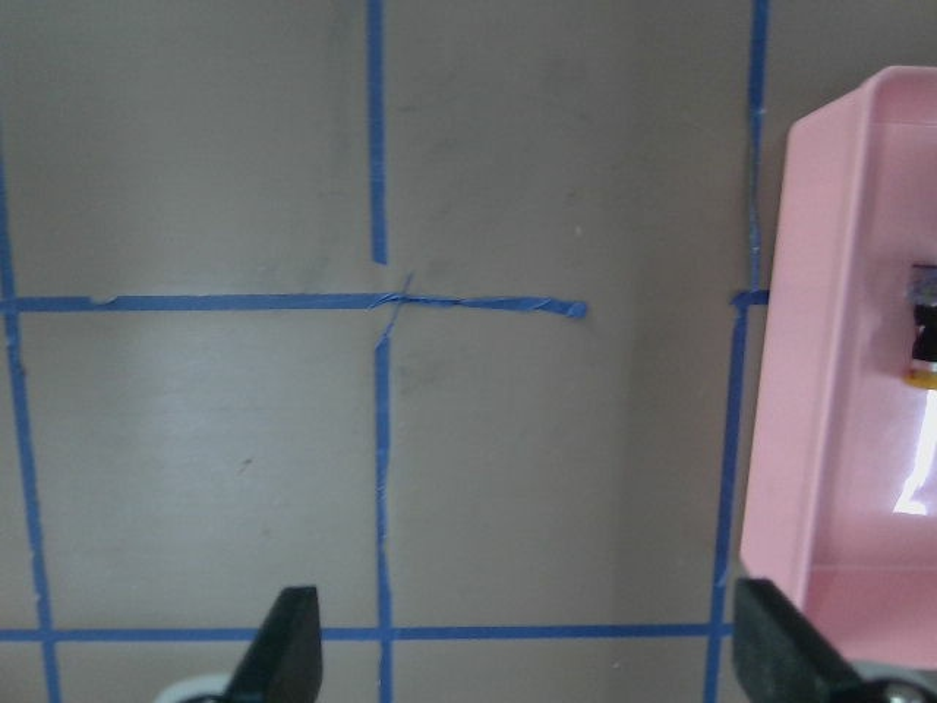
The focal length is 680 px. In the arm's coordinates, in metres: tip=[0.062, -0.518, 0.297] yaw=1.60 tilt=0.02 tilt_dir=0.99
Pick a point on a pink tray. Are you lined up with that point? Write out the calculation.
Pink tray: pixel (841, 511)
Spot straight below the gripper: (487, 390)
Gap right in the picture ≈ 0.241 m
Gap up in the picture ≈ -0.090 m
Picture right, in the arm's axes = (cos(yaw), sin(yaw)) = (cos(1.60), sin(1.60)) = (-0.029, 1.000)
Picture up, in the arm's axes = (-sin(yaw), cos(yaw)) = (-1.000, -0.029)
Move = gap right × picture right + gap up × picture up = 0.241 × (-0.029, 1.000) + (-0.090) × (-1.000, -0.029) = (0.083, 0.244) m
Goal = tip + move = (0.062, -0.518) + (0.083, 0.244) = (0.145, -0.274) m
Length of the move = √(0.083² + 0.244²) = 0.258 m
Lined up (within 0.02 m)? 0.258 ≥ 0.02, so no
